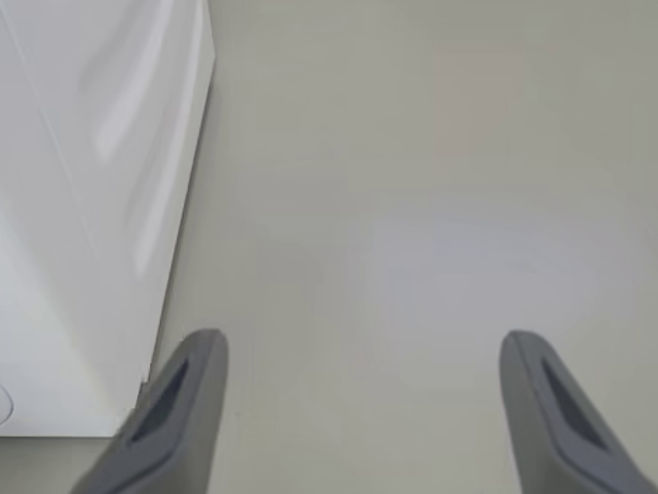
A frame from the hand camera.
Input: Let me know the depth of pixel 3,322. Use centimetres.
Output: 31.0
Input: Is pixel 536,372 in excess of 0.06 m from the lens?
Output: yep
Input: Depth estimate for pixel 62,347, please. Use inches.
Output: 12.9
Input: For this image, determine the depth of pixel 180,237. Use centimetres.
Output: 53.5
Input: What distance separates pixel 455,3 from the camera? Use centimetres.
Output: 76.7
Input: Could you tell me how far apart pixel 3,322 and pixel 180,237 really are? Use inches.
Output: 9.1
